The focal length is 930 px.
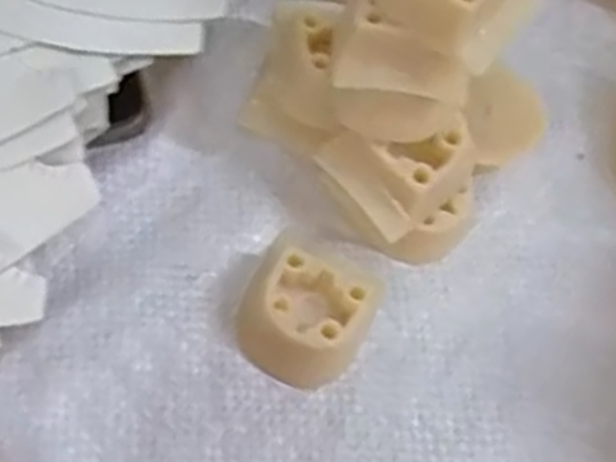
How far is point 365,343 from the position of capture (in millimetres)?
298

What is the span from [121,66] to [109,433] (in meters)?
0.112

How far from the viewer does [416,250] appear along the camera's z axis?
316mm

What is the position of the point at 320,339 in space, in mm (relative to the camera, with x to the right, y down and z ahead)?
(3, 32, 279)

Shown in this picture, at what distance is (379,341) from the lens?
11.78 inches

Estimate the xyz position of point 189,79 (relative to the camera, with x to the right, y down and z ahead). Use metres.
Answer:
(-0.041, -0.053, 0.322)

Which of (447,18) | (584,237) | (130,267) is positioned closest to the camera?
(447,18)

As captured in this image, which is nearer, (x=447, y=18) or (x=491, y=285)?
(x=447, y=18)

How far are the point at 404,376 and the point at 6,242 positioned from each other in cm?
12.9

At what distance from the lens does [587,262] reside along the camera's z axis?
0.319 m

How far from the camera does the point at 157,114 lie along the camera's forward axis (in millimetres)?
313

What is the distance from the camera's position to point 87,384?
0.269 m

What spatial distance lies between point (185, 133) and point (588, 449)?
6.42 inches

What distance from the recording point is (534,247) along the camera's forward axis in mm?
321

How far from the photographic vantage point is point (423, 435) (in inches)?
11.37

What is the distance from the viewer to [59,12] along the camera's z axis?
0.921 feet

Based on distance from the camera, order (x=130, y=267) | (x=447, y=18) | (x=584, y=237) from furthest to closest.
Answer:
(x=584, y=237)
(x=130, y=267)
(x=447, y=18)

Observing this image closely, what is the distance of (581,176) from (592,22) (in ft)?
0.221

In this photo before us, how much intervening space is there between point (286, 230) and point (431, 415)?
0.075 metres

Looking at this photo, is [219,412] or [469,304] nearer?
[219,412]

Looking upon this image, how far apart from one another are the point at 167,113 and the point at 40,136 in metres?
0.058

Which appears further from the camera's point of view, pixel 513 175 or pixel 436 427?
pixel 513 175

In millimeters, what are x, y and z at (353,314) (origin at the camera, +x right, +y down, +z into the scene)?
(14, 26, 287)
